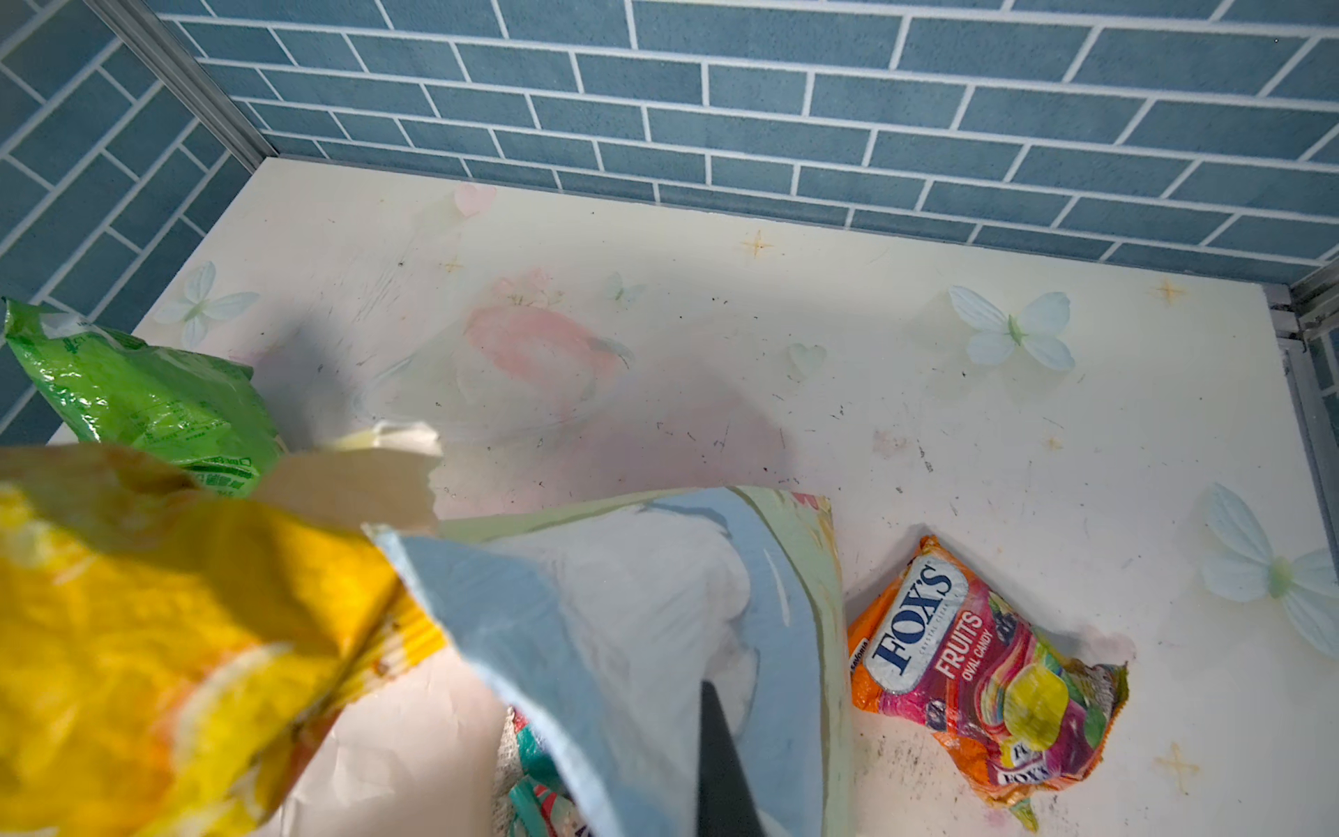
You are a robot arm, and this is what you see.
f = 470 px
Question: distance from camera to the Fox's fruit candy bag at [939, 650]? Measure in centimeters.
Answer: 29.6 cm

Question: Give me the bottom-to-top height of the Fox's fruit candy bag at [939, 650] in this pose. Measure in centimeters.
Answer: 6.7 cm

